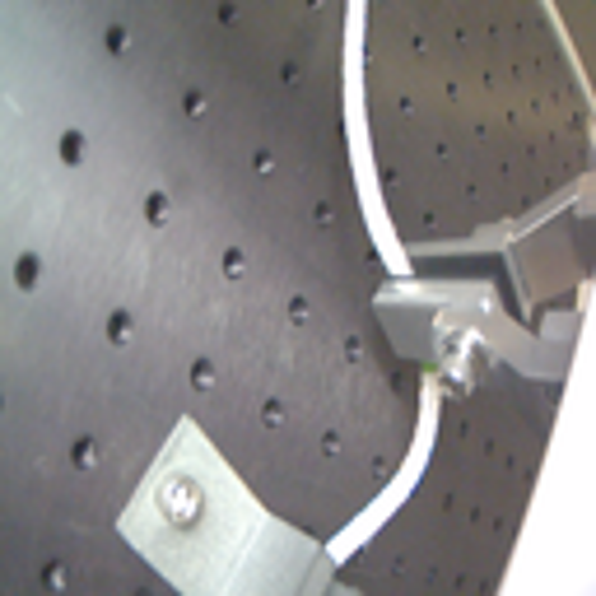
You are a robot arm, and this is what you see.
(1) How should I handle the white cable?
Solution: Grip it gently and avoid kinking it or pulling hard where it is clamped.
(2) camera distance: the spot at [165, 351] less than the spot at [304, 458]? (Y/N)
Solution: Y
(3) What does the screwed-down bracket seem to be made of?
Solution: It seems to be made of metal.
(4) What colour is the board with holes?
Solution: It is dark grey.
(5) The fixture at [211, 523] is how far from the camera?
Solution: 0.126 meters
